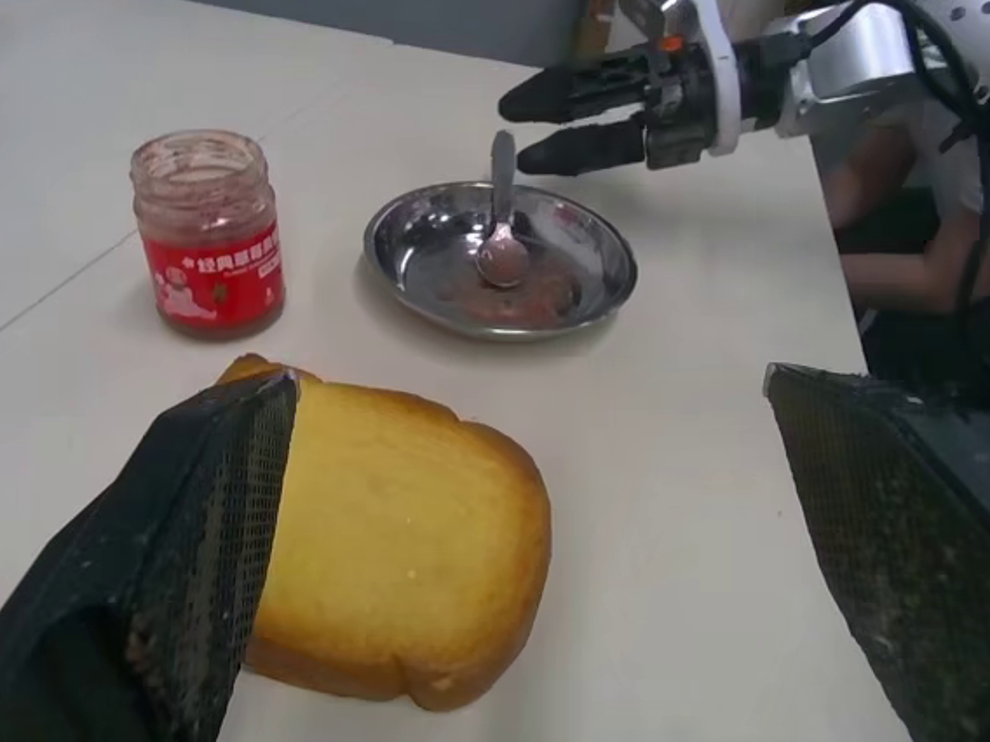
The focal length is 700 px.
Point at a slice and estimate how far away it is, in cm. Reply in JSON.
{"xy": [391, 549], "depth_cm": 21.7}
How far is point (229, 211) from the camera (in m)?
0.281
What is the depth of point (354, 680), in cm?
19.4
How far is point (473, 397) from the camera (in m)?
0.305
